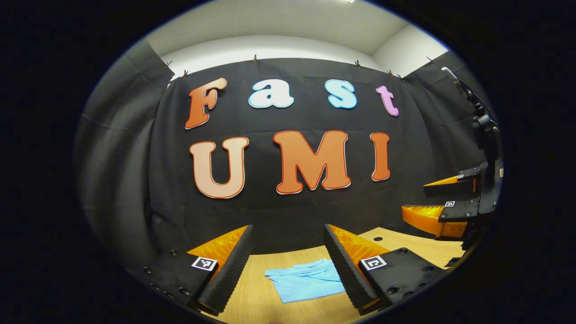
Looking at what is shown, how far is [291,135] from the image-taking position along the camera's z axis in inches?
25.15

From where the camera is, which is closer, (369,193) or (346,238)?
(346,238)

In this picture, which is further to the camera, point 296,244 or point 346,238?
point 296,244

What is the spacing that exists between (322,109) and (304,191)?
47.2 cm

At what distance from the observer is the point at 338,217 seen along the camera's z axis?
2.117 feet

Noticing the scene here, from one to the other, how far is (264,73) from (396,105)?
2.890ft

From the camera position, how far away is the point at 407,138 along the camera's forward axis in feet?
2.188

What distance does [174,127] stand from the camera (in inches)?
25.18

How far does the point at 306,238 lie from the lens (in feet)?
2.076

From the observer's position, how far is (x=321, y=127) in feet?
2.143

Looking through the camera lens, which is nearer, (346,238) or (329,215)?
(346,238)

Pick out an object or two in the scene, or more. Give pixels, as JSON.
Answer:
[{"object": "wooden table", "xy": [256, 301]}, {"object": "light blue shirt", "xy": [303, 281]}]

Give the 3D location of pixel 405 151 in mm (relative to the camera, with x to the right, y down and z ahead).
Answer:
(723, -105, 664)

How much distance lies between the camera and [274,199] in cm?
62.2

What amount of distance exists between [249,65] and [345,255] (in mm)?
1022

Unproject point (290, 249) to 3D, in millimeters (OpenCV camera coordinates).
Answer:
(14, 485, 626)

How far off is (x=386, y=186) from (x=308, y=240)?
53.6cm

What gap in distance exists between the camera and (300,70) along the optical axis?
67.0cm
